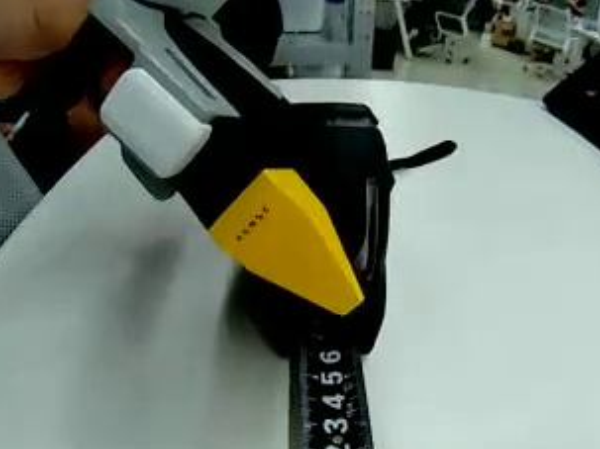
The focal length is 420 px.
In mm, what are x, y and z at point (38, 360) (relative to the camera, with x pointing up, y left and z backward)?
(-60, 129, -167)

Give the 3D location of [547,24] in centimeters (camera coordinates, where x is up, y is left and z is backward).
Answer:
(244.6, -274.1, -385.5)

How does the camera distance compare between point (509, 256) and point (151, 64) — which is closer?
point (151, 64)

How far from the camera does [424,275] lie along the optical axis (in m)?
0.21

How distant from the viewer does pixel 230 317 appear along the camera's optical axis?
0.19 m

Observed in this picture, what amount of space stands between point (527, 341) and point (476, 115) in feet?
1.06

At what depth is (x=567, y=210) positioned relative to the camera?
26.6 cm

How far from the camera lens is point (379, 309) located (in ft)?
0.51

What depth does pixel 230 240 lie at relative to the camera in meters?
0.12

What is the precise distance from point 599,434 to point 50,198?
0.39 meters

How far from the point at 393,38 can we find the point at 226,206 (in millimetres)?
4131

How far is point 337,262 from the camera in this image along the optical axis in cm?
12.4

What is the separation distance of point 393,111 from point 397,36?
12.737ft

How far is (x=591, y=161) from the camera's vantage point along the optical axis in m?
0.35

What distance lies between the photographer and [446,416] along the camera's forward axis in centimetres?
14.2

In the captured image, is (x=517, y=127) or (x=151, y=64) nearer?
(x=151, y=64)

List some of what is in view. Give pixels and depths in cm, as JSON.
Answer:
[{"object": "blade", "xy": [335, 418], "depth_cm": 12.2}]
